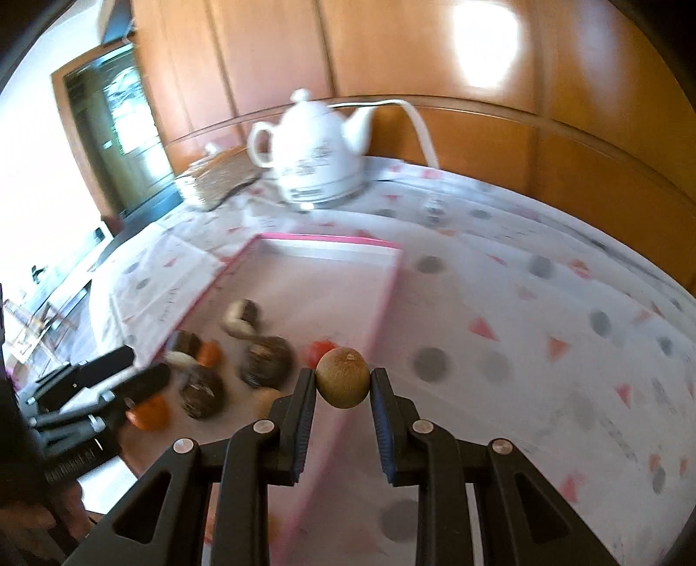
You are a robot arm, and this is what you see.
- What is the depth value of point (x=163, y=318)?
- around 29.0 centimetres
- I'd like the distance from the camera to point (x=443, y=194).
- around 38.4 centimetres
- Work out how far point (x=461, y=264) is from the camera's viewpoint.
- around 26.4 centimetres
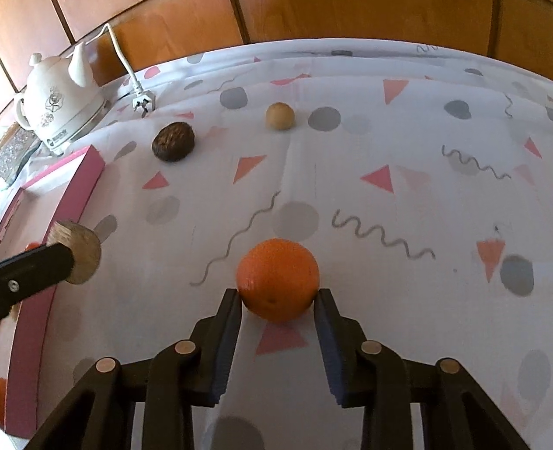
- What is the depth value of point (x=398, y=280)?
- around 13.4 centimetres
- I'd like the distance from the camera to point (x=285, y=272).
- around 11.1 centimetres
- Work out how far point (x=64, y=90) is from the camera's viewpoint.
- around 29.6 centimetres
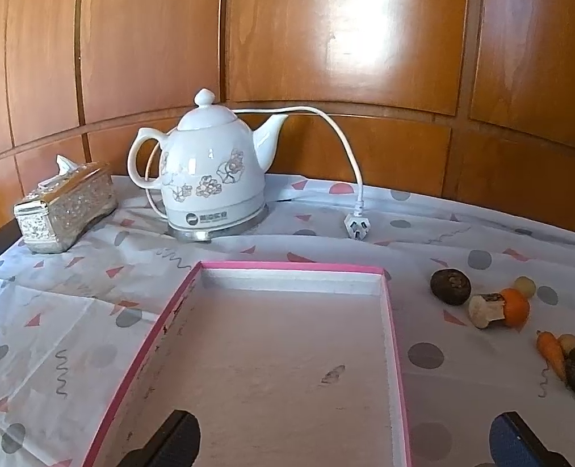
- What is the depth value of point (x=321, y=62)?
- around 49.5 centimetres
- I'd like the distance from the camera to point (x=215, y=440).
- around 19.3 centimetres
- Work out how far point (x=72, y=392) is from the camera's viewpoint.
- around 23.3 centimetres
